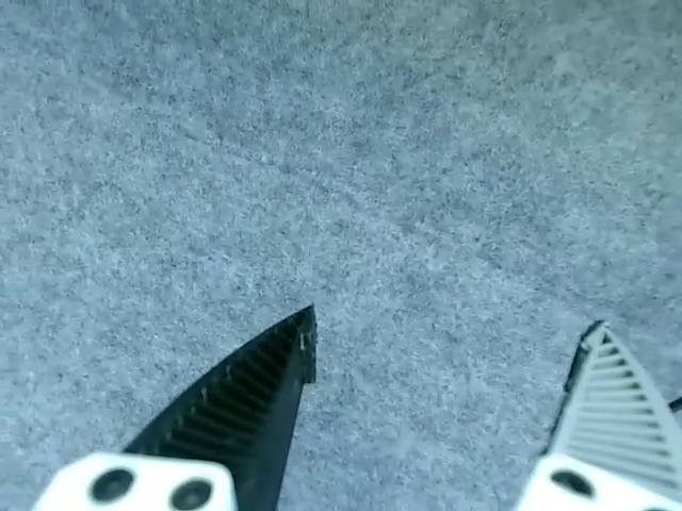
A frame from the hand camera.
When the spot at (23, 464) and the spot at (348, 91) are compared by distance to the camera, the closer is the spot at (348, 91).
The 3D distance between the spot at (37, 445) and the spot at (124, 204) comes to 127 millimeters.
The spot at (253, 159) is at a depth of 203 millimeters.
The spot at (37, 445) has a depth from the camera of 233 millimeters.
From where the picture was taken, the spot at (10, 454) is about 236 millimeters away.
